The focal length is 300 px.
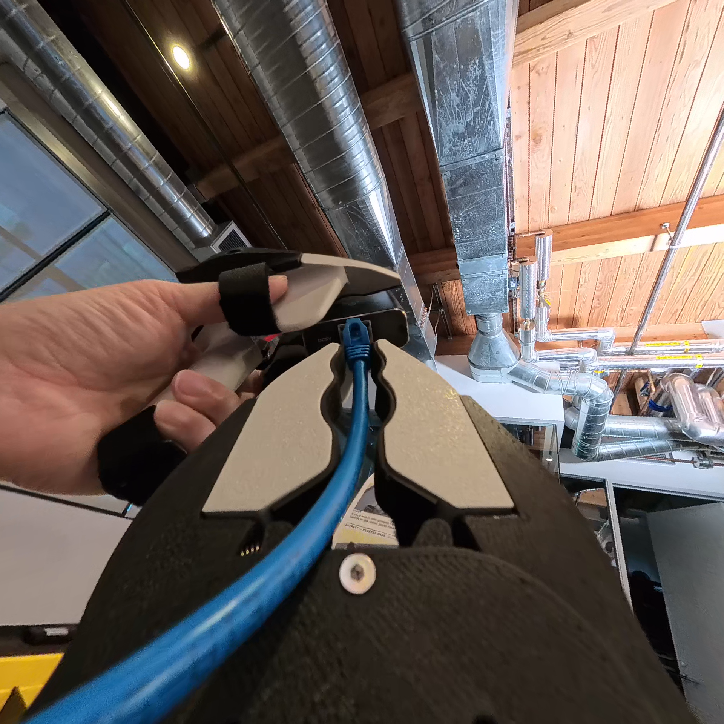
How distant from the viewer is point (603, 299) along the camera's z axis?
107.28 inches

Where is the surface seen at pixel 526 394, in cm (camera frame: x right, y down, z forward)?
(155.8, 30.6, 288.2)

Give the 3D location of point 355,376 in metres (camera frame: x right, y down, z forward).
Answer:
(-0.003, 0.006, 0.126)

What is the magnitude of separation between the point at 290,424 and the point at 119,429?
78mm

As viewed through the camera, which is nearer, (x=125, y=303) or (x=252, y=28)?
(x=125, y=303)

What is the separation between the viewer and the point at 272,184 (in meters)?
2.656

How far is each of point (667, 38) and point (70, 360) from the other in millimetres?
2639

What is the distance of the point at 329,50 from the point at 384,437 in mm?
1914

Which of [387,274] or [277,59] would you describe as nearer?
[387,274]

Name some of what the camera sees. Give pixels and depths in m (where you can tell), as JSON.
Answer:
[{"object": "blue plug", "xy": [354, 339], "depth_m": 0.138}, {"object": "blue cord", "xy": [354, 423]}, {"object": "switch", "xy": [388, 325], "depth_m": 0.170}]

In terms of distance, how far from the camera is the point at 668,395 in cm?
283.4

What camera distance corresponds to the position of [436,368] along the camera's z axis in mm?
3291

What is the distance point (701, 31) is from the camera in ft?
4.742

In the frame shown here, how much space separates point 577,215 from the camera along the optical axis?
7.304 ft

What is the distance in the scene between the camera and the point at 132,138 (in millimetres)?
1965

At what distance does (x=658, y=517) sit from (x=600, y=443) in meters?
1.533

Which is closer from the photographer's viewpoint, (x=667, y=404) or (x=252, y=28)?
(x=252, y=28)

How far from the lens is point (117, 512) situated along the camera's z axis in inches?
99.47
